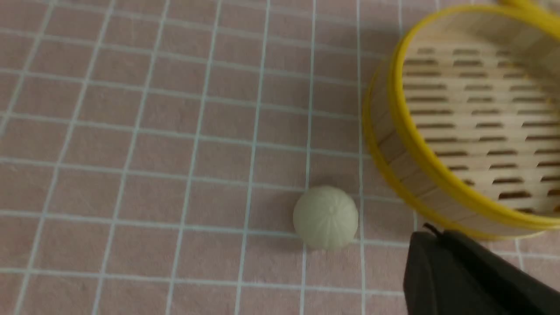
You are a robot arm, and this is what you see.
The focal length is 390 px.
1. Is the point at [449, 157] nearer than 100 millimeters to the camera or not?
No
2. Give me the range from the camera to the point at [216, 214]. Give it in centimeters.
It's about 30.4 centimeters away.
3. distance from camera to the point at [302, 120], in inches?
Its depth is about 13.9 inches.
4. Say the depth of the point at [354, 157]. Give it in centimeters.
Roughly 34.7 centimeters.
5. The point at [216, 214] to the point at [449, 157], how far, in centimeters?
About 19.9 centimeters.
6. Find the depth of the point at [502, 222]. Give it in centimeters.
The camera is 28.8 centimeters from the point at [502, 222].
